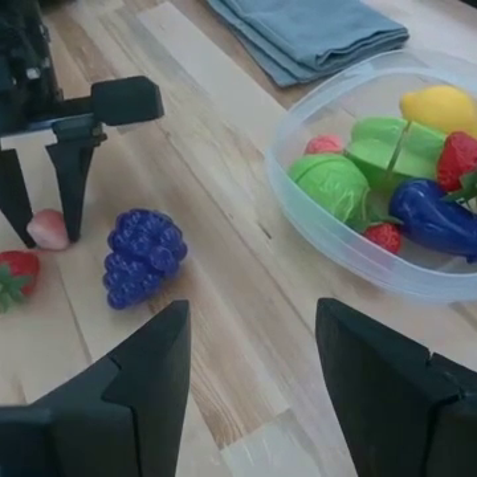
Query: If this image were spun half a turn, would the gripper appear right of the red strawberry at (7, 276)?
Result: no
Query: After flipping this image so top swaps with bottom, is the pink fruit at (45, 227) on the left or right?
Result: left
Query: Hooking the red strawberry at (7, 276) and towing it rightward across the picture would take it which way, away from the centre or toward the centre?
Result: toward the centre
